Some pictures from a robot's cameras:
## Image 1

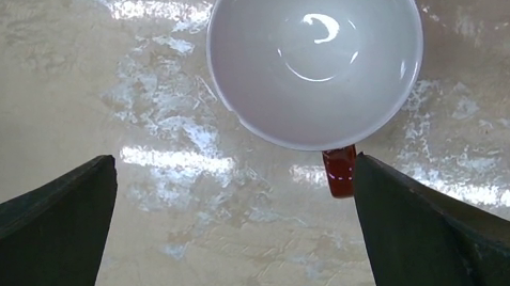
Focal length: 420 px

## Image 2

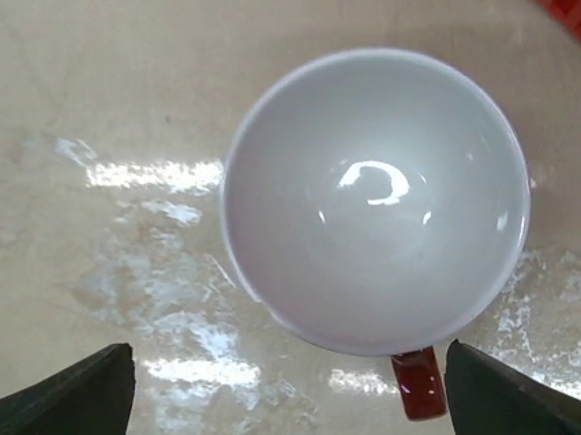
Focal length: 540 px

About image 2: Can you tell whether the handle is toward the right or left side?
right
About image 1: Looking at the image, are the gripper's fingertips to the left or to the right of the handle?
left
